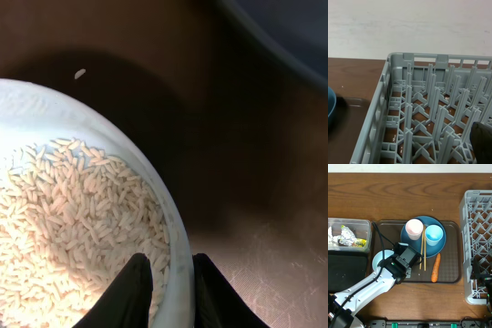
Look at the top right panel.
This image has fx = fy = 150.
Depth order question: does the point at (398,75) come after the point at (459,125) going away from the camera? yes
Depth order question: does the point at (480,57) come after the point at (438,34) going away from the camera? no
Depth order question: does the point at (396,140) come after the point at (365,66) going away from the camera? no
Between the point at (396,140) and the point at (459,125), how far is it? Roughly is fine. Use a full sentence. The real-world distance between the point at (459,125) and the point at (396,140) is approximately 137 mm.
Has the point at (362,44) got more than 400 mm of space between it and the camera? yes
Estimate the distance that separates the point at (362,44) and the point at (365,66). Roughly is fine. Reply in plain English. Straight-line distance, the point at (362,44) to the point at (365,66): 99 mm.
